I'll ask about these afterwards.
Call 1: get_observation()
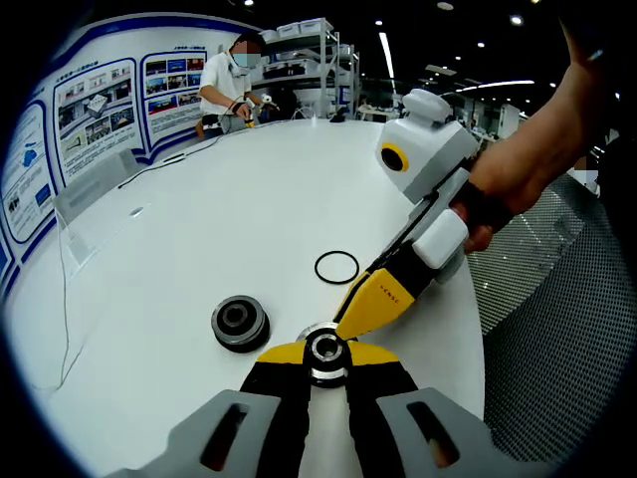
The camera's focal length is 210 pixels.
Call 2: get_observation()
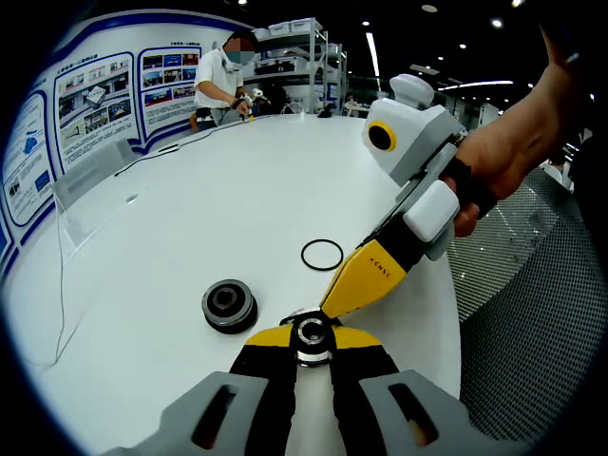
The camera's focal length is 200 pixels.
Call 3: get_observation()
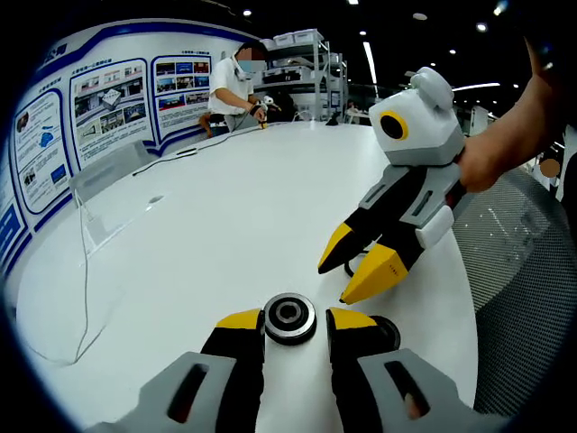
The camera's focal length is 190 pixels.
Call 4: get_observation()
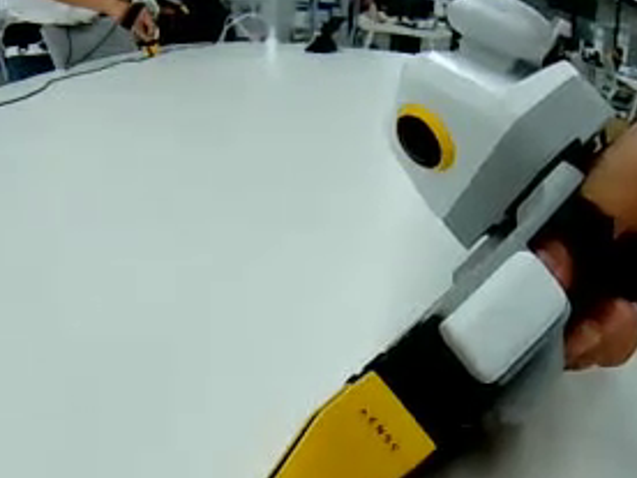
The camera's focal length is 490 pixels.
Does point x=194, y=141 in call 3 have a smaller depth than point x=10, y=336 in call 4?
No.
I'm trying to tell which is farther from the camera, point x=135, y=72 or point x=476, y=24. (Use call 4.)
Point x=135, y=72.
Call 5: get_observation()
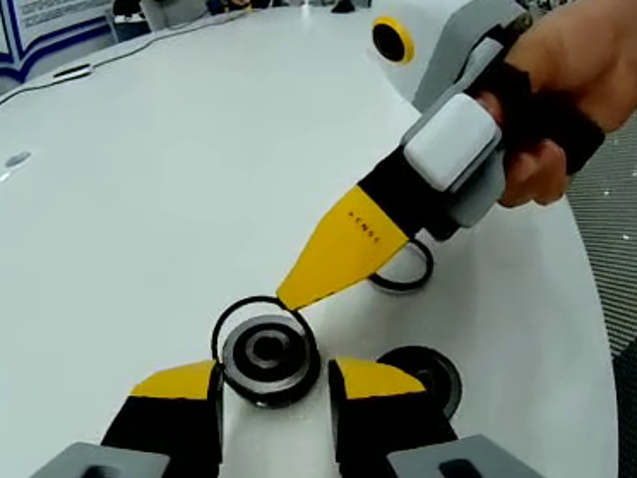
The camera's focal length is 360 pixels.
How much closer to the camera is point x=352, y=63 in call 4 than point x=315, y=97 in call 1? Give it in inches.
40.4 in.
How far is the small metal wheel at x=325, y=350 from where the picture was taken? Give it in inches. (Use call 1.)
5.1 in.
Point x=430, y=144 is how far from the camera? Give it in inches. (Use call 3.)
4.1 in.
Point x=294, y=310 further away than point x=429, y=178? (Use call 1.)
Yes.
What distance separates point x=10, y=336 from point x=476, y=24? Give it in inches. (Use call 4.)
9.7 in.
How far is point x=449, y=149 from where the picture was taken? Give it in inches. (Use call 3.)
3.9 in.
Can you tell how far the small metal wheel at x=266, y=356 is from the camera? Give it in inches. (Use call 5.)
5.9 in.
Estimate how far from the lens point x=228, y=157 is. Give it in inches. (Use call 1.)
22.2 in.
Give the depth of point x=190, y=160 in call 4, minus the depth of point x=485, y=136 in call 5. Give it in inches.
12.8 in.
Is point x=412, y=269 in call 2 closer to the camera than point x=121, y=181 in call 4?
Yes.
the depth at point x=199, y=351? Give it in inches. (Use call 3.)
4.8 in.
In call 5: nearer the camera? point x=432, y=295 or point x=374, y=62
Point x=432, y=295.
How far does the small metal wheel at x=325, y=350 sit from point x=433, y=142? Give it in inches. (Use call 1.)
6.2 in.
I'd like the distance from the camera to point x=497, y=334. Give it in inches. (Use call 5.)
7.0 in.
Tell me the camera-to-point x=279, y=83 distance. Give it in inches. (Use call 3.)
76.0 in.
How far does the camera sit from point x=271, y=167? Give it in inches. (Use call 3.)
18.8 in.
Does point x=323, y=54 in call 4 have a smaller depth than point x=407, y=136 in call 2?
No.
